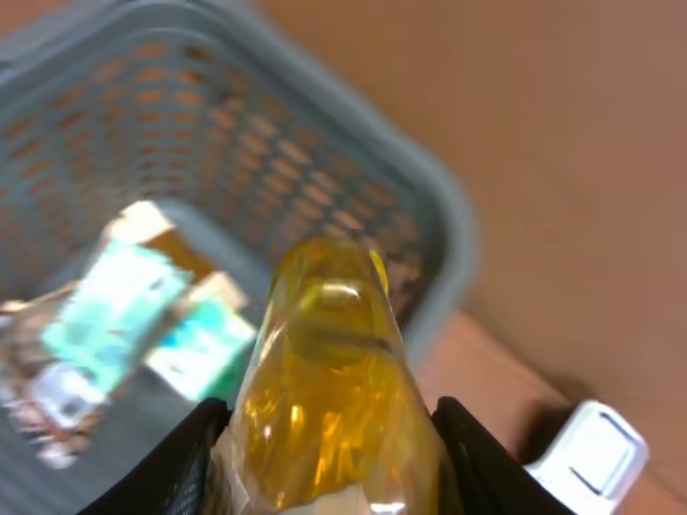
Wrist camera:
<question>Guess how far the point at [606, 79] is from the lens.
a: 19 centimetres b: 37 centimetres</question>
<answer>b</answer>
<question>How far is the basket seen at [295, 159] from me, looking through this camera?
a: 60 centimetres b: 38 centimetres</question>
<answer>b</answer>
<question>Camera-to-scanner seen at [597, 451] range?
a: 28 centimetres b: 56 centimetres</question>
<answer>b</answer>
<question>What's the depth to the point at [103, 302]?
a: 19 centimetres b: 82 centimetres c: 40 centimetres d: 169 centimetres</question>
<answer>c</answer>
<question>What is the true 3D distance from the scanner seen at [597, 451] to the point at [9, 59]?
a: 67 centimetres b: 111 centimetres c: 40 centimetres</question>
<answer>a</answer>
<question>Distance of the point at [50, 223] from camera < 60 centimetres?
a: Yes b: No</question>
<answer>a</answer>
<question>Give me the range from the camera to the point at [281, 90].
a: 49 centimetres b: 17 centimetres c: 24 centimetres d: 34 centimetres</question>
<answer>d</answer>
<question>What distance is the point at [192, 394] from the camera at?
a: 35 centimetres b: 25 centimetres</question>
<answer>a</answer>
